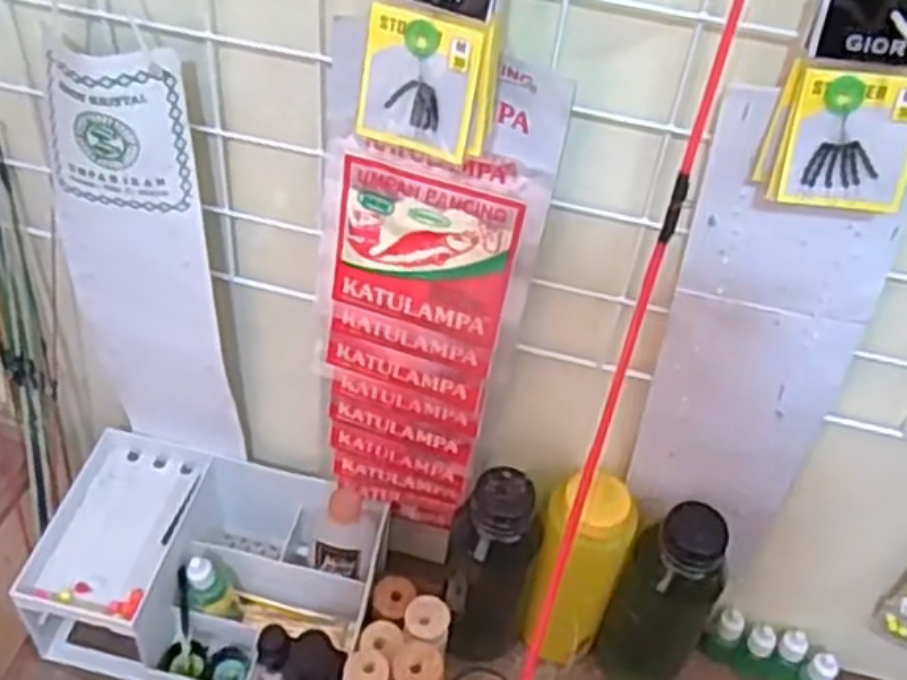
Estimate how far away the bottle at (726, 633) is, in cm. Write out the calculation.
Opposite edges: (738, 610), (711, 659)
Real size: about 4.2 cm
Size in pixels = sqrt((738 - 711)^2 + (659 - 610)^2) = 56 px
Focal length: about 970 px
Depth = focal length * real size / size in pixels = 970 * 4.2 / 56 = 72.8 cm
